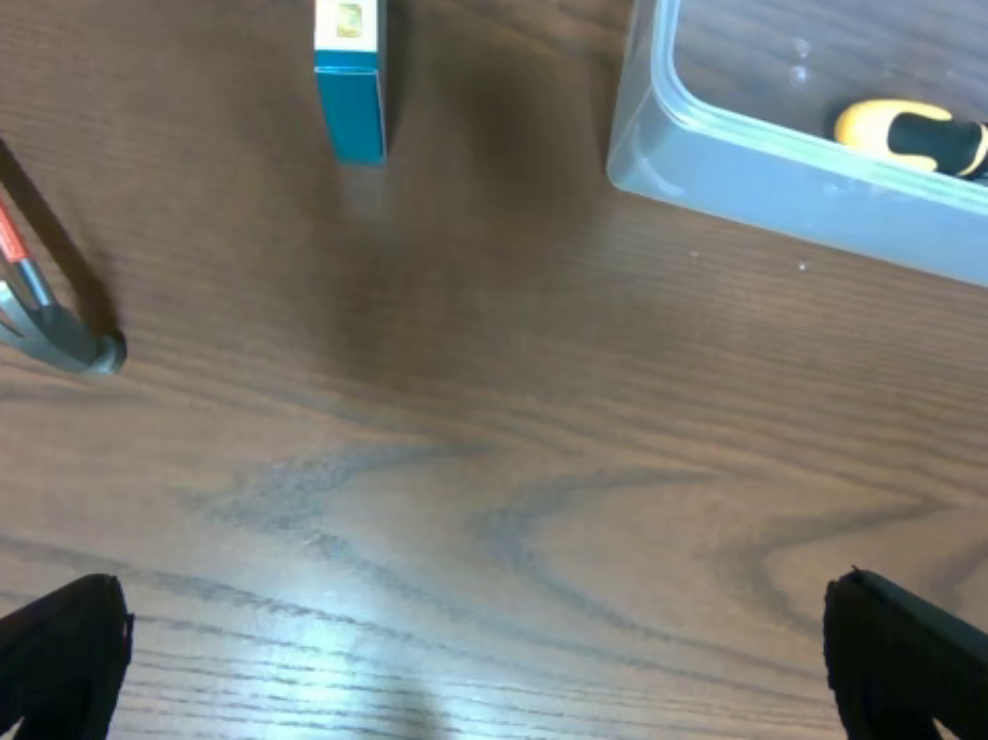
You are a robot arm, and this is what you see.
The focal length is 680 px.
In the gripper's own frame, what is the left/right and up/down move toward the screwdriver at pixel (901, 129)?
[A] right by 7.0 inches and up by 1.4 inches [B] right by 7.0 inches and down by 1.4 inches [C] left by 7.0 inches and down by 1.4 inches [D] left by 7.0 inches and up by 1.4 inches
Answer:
A
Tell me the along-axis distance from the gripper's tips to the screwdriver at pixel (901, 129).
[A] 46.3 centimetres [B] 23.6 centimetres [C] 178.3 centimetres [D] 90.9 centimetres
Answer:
B
